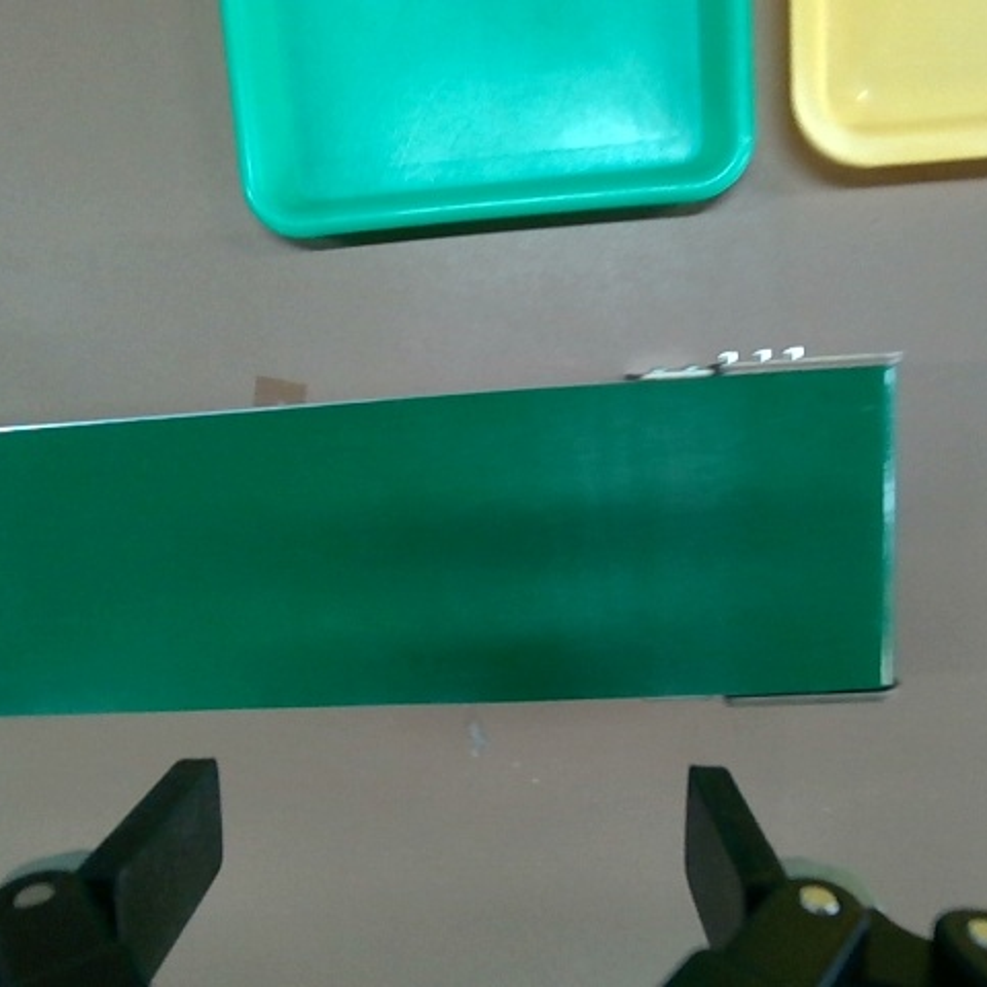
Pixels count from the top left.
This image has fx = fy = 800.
If this photo were mirrored left to right, would the part of the yellow tray at (899,81) end up on the right half?
No.
Which half of the photo could you skip when looking for the part of the yellow tray at (899,81), right or left?
Left.
